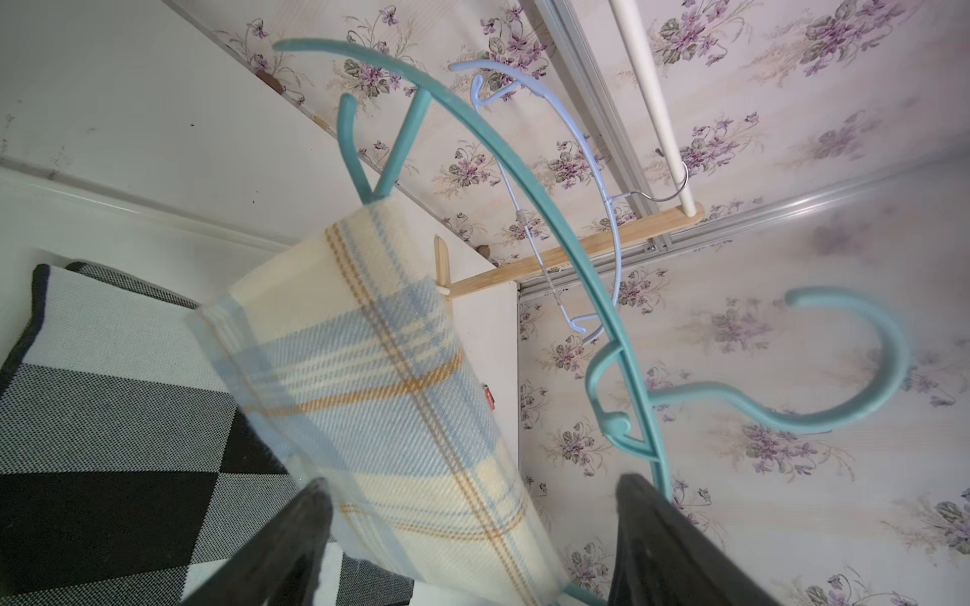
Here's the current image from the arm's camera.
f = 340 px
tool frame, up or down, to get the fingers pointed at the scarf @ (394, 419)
down
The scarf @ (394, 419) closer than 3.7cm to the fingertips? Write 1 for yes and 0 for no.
0
